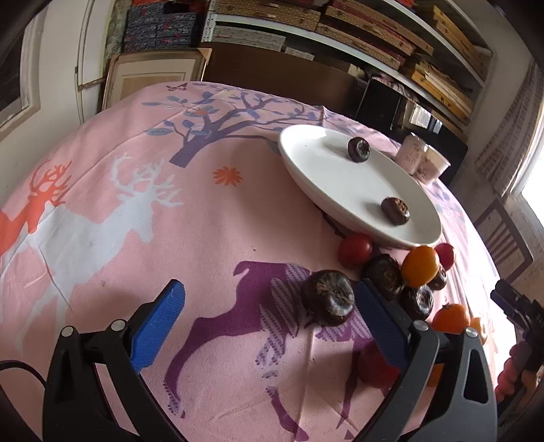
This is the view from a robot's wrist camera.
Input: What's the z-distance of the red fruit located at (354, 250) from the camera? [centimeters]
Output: 16.6 cm
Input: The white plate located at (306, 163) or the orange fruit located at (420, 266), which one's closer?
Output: The orange fruit
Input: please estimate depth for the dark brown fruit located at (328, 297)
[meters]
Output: 0.128 m
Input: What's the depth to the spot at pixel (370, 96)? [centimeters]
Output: 88.2 cm
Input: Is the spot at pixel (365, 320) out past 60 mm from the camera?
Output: Yes
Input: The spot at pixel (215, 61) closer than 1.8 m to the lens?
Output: Yes
